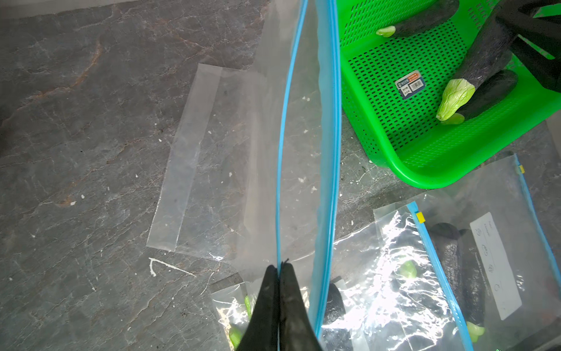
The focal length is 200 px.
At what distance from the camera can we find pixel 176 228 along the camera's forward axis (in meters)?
0.283

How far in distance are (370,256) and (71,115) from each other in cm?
48.7

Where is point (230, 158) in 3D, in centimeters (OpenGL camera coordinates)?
(-7.6, 1.4, -30.2)

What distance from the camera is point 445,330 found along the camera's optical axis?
27.9cm

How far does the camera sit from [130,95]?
295mm

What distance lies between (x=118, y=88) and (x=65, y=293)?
0.894ft

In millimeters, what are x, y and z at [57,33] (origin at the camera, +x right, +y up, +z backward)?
(-333, 188, -292)

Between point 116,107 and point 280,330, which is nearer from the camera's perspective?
point 280,330

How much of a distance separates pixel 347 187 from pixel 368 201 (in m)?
0.041

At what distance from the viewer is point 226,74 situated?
0.316 metres

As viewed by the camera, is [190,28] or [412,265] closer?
[412,265]

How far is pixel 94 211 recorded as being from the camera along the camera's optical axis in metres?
0.272

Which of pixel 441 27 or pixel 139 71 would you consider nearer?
pixel 139 71

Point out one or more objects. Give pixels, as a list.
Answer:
- clear zip-top bag [212, 152]

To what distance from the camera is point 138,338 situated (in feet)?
0.858

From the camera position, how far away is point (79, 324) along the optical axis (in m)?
0.256

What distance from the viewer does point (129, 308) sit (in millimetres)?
265

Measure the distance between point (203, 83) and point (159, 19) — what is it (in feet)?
0.402
